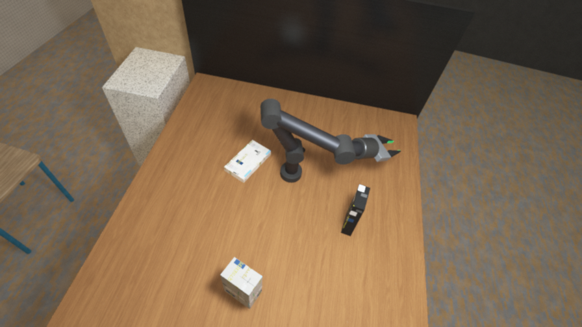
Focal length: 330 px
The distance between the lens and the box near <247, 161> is 1.35 m.
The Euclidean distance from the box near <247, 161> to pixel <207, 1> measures 0.69 m.
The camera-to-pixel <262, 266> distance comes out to 1.12 m.
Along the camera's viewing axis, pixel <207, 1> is 1.38 m out.
